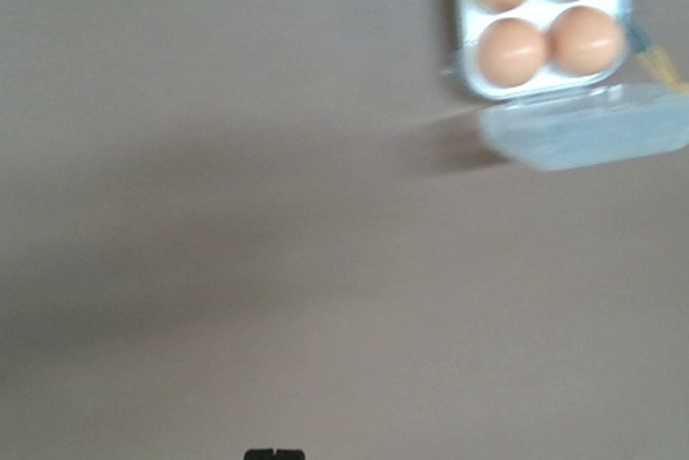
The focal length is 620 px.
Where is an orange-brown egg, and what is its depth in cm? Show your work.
Position in the image: (511, 45)
Edge pixels: (478, 52), (546, 52)
Size in the image = 546 - 478 = 68 px
True size ≈ 4.0 cm
Depth = focal length × true size / size in the image = 620 × 4.0 / 68 = 36.5 cm
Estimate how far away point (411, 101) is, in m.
0.42
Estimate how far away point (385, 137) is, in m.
0.43
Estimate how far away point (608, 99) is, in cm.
40.1
